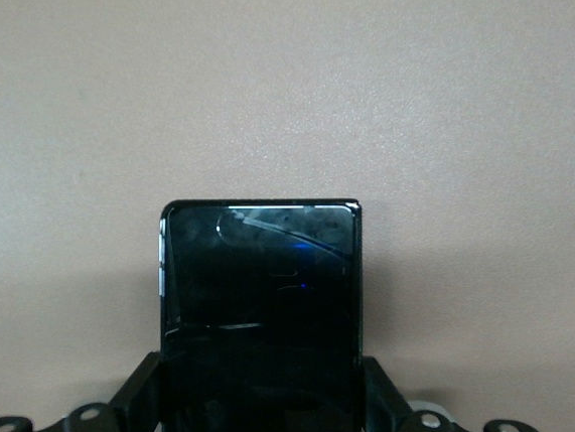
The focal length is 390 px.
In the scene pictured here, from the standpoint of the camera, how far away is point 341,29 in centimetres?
14.4

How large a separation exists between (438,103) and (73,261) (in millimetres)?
150

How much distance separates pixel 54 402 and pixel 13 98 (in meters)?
0.12

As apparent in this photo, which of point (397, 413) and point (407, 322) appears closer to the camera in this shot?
point (397, 413)

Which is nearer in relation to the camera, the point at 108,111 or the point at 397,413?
the point at 397,413

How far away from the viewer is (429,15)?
142mm

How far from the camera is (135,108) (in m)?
0.15

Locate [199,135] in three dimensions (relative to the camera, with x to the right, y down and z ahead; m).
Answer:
(-0.033, -0.030, 0.148)

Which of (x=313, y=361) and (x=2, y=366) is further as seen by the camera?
(x=2, y=366)

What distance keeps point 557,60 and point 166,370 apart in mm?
176

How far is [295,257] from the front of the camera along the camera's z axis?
132 mm

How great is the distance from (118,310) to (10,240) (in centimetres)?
5.2

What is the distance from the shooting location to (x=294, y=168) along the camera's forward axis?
145mm

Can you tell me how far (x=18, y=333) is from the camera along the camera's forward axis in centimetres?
15.2

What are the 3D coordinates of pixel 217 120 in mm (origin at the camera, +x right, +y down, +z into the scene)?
(-26, -36, 147)

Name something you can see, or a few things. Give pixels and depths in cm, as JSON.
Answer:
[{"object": "long black phone", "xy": [260, 318], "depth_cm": 13.2}]

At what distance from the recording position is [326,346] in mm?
131

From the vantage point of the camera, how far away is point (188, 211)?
13.4 centimetres
